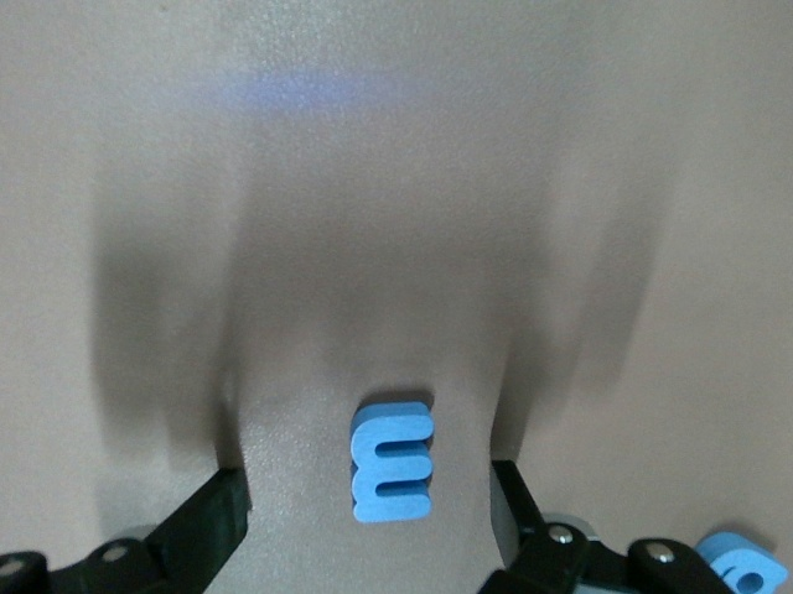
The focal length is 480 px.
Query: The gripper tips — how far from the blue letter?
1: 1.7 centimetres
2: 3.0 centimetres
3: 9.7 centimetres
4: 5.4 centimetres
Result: 2: 3.0 centimetres
